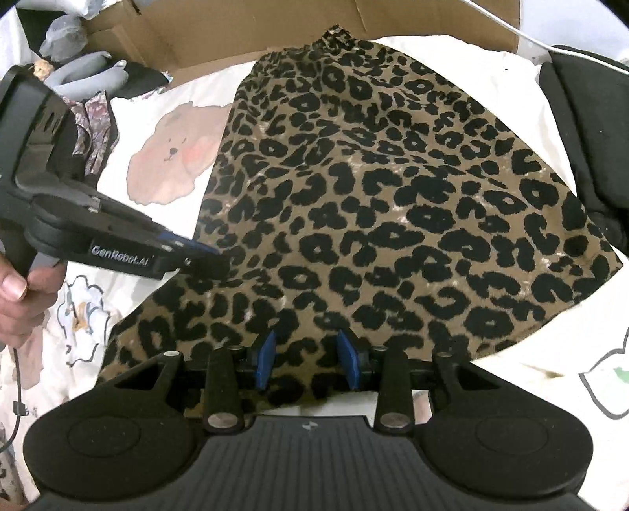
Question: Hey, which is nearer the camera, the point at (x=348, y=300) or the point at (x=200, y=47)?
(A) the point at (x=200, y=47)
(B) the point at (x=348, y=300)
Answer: B

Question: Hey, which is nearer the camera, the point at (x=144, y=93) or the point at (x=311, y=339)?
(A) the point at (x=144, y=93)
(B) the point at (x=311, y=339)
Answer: B

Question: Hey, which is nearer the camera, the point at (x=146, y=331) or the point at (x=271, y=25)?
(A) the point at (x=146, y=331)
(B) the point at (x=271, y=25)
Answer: A

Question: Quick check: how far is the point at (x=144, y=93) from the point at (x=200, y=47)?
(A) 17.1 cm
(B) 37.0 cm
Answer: A

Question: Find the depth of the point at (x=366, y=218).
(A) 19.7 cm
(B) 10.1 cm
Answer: A

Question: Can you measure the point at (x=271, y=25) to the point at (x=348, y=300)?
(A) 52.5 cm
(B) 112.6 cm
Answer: A

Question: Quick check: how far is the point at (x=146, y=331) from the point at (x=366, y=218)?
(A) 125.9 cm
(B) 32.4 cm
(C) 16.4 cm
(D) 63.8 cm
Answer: C

